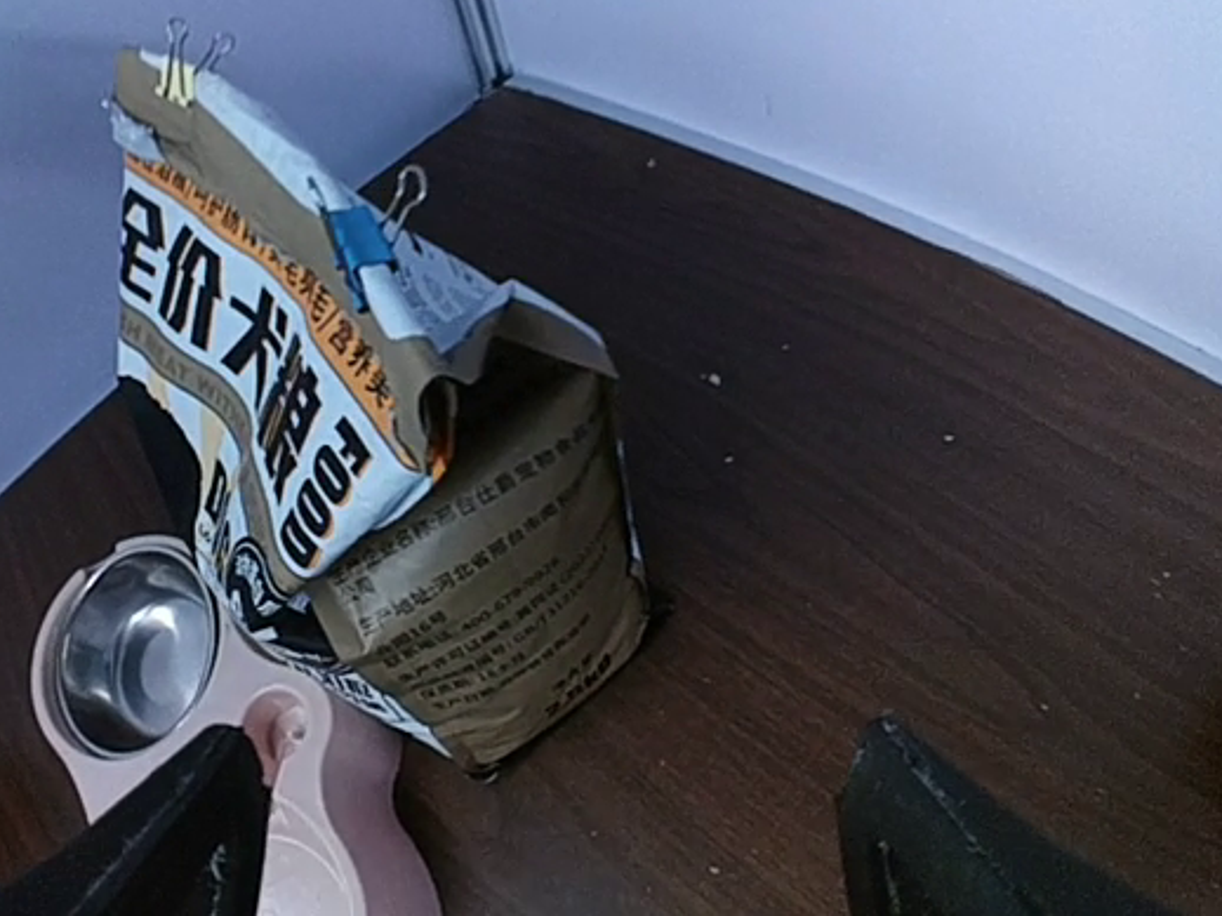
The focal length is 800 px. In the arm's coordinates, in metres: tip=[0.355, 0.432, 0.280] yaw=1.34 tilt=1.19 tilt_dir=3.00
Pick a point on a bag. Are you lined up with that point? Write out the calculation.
Bag: pixel (394, 415)
Where the gripper would land if lowered vertically: (678, 900)
Error right in the picture ≈ -0.044 m
Error up in the picture ≈ 0.094 m
Picture right, in the arm's axes = (cos(yaw), sin(yaw)) = (cos(1.34), sin(1.34)) = (0.229, 0.973)
Picture up, in the arm's axes = (-sin(yaw), cos(yaw)) = (-0.973, 0.229)
Move = error right * picture right + error up * picture up = -0.044 * (0.229, 0.973) + 0.094 * (-0.973, 0.229) = (-0.102, -0.021) m
New position = tip + move = (0.355, 0.432) + (-0.102, -0.021) = (0.253, 0.411) m
Length of the move = sqrt((-0.102)^2 + (-0.021)^2) = 0.104 m
Lined up (within 0.02 m)? 0.104 >= 0.02, so no
